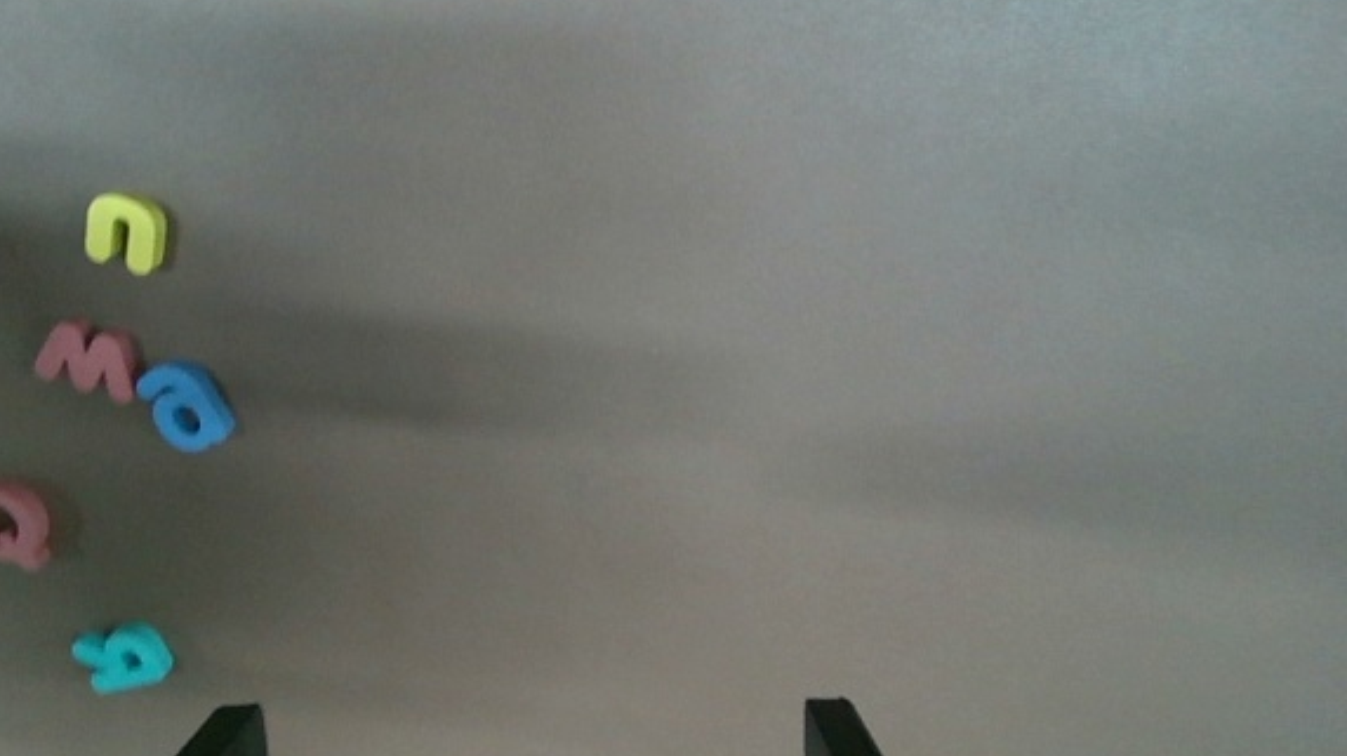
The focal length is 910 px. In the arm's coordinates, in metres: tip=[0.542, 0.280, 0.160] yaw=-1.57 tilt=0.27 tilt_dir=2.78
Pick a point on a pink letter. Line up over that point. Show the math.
Pink letter: pixel (20, 542)
Going straight down, the gripper lands at: (609, 384)
Gap right in the picture ≈ -0.228 m
Gap up in the picture ≈ -0.069 m
Picture right, in the arm's axes = (cos(yaw), sin(yaw)) = (cos(-1.57), sin(-1.57)) = (0.001, -1.000)
Picture up, in the arm's axes = (-sin(yaw), cos(yaw)) = (1.000, 0.001)
Move = gap right × picture right + gap up × picture up = -0.228 × (0.001, -1.000) + (-0.069) × (1.000, 0.001) = (-0.069, 0.228) m
New position = tip + move = (0.542, 0.280) + (-0.069, 0.228) = (0.473, 0.508) m
Length of the move = √((-0.069)² + 0.228²) = 0.238 m
Lined up already (within 0.02 m)? 0.238 ≥ 0.02, so no
